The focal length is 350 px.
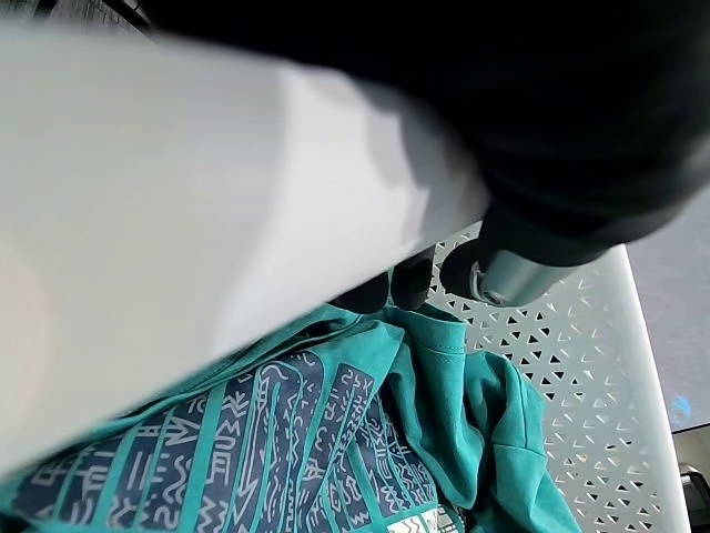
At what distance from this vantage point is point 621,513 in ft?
0.77

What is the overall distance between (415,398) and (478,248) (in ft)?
0.37

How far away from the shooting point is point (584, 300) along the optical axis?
21.5 centimetres

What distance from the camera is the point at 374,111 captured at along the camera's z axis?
0.181 ft

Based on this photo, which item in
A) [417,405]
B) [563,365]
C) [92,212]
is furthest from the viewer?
[563,365]

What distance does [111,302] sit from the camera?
0.04 meters

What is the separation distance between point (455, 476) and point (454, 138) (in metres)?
0.17

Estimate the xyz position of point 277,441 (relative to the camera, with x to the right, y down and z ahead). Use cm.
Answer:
(-3.1, 5.7, 12.8)

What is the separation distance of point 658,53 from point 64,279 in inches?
2.79

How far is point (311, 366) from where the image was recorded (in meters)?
0.15

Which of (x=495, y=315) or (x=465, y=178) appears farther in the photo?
(x=495, y=315)

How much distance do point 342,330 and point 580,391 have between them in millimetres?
173

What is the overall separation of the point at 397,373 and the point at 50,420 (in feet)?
0.52

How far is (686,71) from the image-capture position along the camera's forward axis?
0.04 meters

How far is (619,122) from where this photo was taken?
0.05m

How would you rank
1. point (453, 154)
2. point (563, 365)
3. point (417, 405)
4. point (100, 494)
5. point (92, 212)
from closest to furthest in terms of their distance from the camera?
1. point (92, 212)
2. point (453, 154)
3. point (100, 494)
4. point (417, 405)
5. point (563, 365)

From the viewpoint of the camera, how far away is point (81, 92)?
3.5cm

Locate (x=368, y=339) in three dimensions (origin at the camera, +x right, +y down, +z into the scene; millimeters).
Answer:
(3, 26, 174)

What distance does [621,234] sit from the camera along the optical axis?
0.223 ft

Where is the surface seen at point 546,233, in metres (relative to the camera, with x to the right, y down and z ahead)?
(0.040, -0.012, 0.075)

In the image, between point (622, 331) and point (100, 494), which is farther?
point (622, 331)

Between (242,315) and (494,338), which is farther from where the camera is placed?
(494,338)

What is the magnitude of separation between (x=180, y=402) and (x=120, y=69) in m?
0.11
